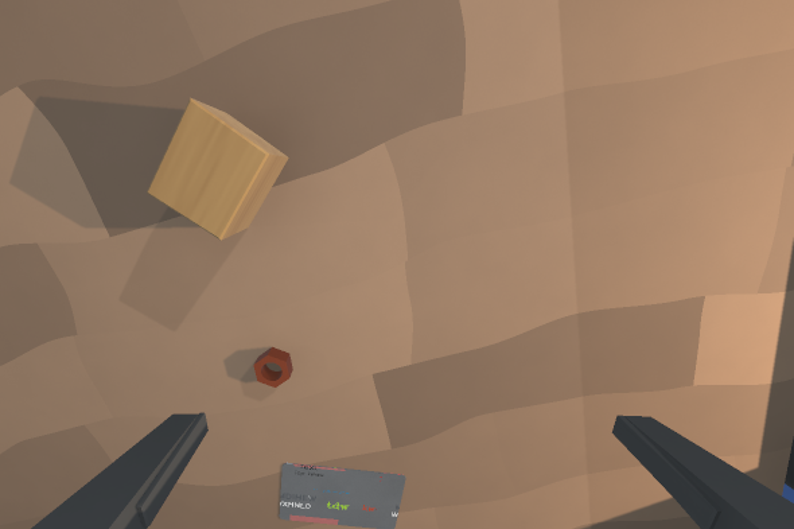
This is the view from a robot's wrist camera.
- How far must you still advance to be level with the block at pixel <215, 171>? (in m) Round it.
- 0.08 m
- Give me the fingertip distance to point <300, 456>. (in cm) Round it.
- 18 cm
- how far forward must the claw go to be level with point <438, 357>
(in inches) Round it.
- 5 in
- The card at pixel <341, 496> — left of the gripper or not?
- yes
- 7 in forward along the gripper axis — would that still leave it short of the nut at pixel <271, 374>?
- no
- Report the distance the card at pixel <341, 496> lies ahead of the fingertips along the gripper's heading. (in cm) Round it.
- 12 cm
